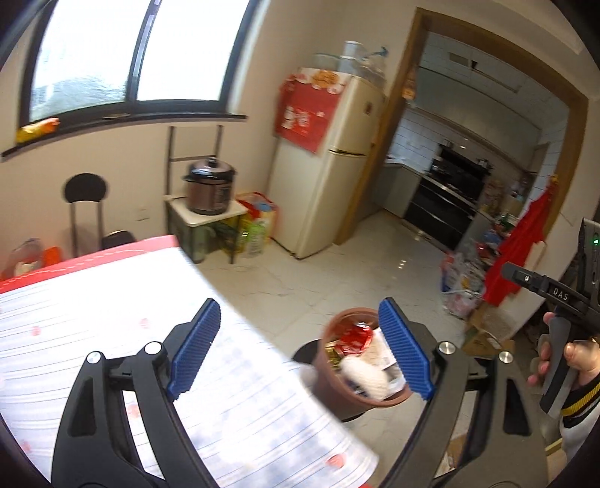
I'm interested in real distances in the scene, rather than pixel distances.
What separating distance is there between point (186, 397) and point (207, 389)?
0.035m

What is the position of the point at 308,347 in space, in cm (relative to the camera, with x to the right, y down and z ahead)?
(2.6, 34.0, 68.6)

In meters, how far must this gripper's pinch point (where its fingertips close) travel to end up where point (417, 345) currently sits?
0.072

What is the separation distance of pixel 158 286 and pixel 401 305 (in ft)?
5.645

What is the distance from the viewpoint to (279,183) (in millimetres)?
1679

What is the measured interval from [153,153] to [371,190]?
1768 millimetres

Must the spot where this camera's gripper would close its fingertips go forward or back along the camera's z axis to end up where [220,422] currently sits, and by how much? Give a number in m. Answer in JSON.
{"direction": "forward", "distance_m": 0.099}

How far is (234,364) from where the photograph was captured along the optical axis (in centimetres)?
29.9

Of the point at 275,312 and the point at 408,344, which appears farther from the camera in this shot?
the point at 275,312

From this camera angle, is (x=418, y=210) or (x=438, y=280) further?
(x=418, y=210)

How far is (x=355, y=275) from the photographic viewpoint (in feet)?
5.959

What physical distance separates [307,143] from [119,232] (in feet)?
4.251

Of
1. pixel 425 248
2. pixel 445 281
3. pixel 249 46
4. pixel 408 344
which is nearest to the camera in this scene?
pixel 408 344

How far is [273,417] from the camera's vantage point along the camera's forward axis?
0.245 metres

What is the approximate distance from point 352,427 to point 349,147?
1592 millimetres

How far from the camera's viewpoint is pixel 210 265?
1464 mm

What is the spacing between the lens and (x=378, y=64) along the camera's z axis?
3.758 feet

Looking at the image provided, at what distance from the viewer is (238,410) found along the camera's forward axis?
250mm

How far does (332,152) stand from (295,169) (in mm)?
324

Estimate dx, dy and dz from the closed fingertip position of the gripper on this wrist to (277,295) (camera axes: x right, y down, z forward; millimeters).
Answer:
(-143, 312, 1298)

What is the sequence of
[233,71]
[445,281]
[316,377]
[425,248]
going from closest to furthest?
[316,377] < [233,71] < [445,281] < [425,248]

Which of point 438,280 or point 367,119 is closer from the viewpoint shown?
point 367,119

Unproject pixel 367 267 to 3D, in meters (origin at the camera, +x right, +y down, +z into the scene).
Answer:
(0.589, 0.233, 1.968)

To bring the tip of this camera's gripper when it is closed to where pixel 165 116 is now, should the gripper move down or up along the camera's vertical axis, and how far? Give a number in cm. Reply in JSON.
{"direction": "up", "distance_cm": 71.2}

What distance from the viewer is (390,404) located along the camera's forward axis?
332mm

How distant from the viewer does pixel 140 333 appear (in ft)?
0.967

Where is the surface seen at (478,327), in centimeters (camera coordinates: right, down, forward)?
(136.2, 66.0, 128.2)
